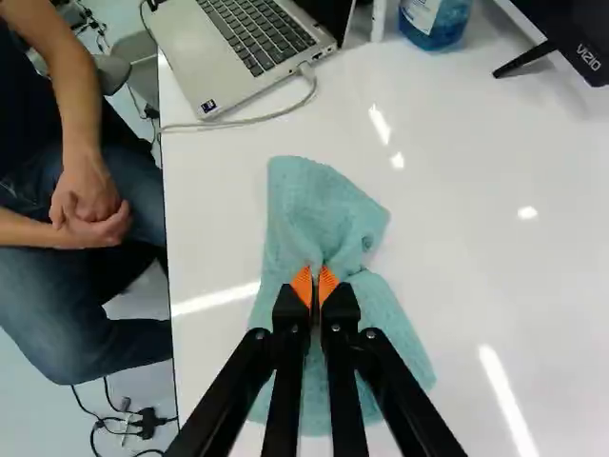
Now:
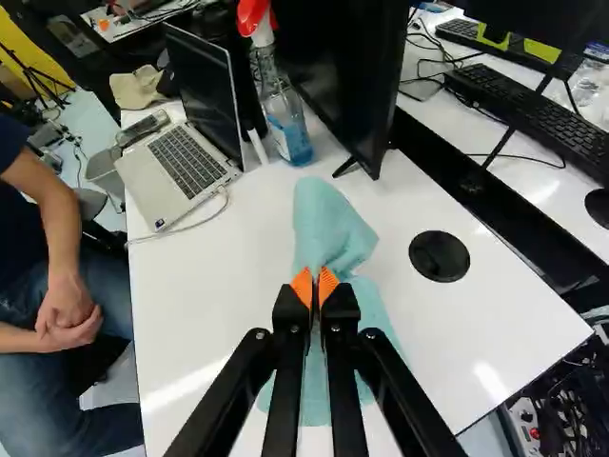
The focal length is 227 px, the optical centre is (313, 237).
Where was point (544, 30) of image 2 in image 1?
out of view
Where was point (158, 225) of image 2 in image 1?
[206, 108]
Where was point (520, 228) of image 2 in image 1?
out of view
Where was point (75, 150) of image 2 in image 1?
[98, 39]
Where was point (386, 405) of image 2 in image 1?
on the gripper
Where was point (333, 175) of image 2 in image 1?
[495, 74]
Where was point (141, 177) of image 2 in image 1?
[182, 38]
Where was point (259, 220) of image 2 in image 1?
[365, 125]
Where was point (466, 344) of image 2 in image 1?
out of view
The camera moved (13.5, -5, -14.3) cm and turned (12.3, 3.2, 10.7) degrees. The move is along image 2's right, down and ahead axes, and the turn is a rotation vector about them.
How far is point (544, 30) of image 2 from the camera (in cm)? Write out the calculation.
In image 1: out of view, so can't triangulate
Estimated depth ≈ 35.9 cm
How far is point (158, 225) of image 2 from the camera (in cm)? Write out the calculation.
In image 1: (206, 108)
Lens distortion: small
Corrected for the turn = (206, 108) rotated by (-12.3, -3.2, -10.7) degrees = (183, 185)
Shift in y = 185 − 225 = -40 px
Pixels from centre = 185 − 237 = -52 px
Depth = (focal length × move down − pixels from centre × move ahead) ÷ shift = (227 × (-5) − (-52) × (-14.3)) ÷ (-40) = (-1135 − 743.6) ÷ (-40) = -1878.6 ÷ (-40) = 47.0 cm
